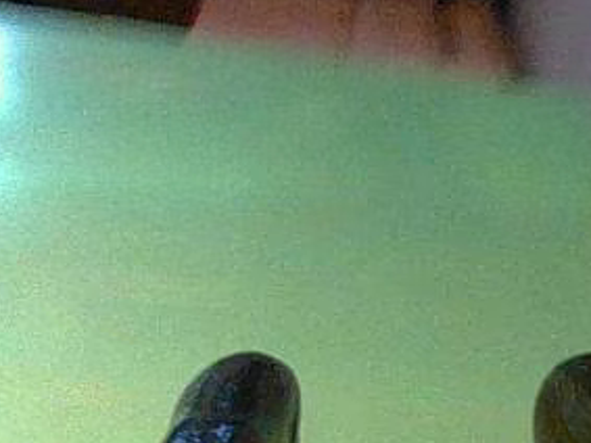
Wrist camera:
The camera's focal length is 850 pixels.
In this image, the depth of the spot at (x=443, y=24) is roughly 0.90 metres.
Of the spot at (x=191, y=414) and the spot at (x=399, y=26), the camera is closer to the spot at (x=191, y=414).
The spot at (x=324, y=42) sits 0.86 metres from the camera.
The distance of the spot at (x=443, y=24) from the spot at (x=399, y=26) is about 0.05 metres.
